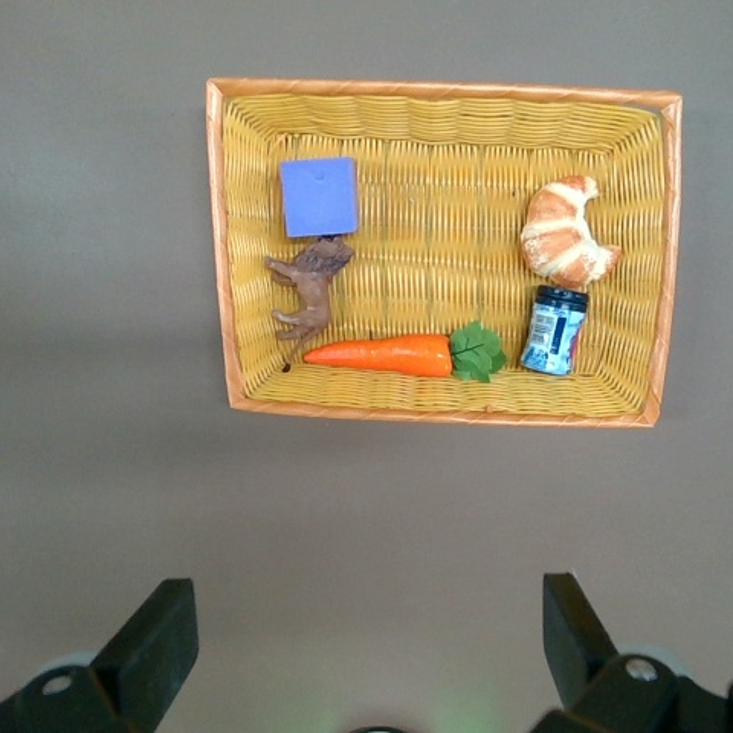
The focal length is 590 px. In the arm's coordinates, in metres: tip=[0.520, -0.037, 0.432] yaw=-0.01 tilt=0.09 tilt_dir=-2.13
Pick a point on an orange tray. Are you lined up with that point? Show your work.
Orange tray: at (439, 92)
Spot straight below the gripper: (415, 351)
Error right in the image ≈ 0.021 m
Error up in the image ≈ 0.217 m
Image right, in the arm's axes = (cos(yaw), sin(yaw)) = (cos(-0.01), sin(-0.01)) = (1.000, -0.010)
Image up, in the arm's axes = (-sin(yaw), cos(yaw)) = (0.010, 1.000)
Move = error right × image right + error up × image up = 0.021 × (1.000, -0.010) + 0.217 × (0.010, 1.000) = (0.023, 0.217) m
Target = tip + move = (0.520, -0.037) + (0.023, 0.217) = (0.543, 0.180) m
Distance to move = √(0.023² + 0.217²) = 0.218 m
Lined up (within 0.02 m)? 0.218 ≥ 0.02, so no
